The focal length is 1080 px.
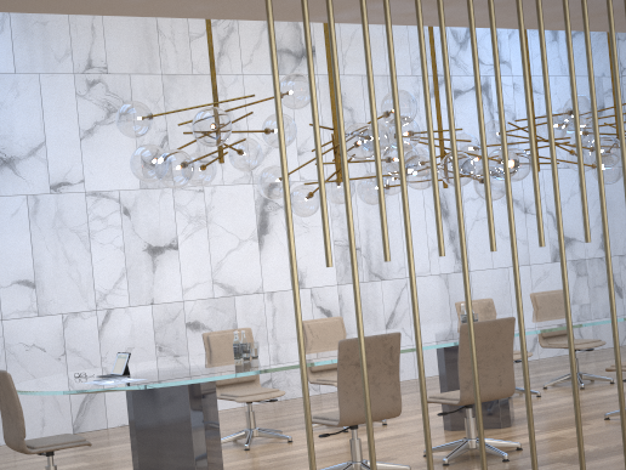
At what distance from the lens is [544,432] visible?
856 centimetres

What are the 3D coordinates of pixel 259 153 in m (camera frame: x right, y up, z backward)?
(-0.44, 0.66, -8.75)

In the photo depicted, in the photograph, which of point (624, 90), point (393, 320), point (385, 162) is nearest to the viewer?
point (385, 162)

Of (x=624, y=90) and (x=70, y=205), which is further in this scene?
(x=624, y=90)

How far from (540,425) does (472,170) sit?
220 cm

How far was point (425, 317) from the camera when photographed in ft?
43.9

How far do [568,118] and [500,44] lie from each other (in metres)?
5.35

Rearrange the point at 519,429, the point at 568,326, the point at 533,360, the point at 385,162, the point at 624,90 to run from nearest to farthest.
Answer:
the point at 568,326
the point at 385,162
the point at 519,429
the point at 533,360
the point at 624,90

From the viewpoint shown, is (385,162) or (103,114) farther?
(103,114)

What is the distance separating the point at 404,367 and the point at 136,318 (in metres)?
3.54

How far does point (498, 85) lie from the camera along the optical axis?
13.4 ft

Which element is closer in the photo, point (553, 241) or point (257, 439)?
point (257, 439)

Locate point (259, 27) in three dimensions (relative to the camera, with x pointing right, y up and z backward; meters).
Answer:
(-0.63, 2.39, -12.49)

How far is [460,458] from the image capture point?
779 centimetres

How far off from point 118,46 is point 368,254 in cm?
384

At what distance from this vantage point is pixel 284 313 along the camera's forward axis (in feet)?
40.6

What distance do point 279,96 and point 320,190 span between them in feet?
1.13

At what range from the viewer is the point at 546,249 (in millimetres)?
14466

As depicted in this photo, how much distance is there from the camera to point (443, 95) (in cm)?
1377

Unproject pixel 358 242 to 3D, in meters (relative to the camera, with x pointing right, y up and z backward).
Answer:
(0.54, -0.09, -12.96)

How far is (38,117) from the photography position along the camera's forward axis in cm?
1108

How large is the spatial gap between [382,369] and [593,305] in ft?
14.6

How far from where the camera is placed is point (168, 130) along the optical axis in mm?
11807
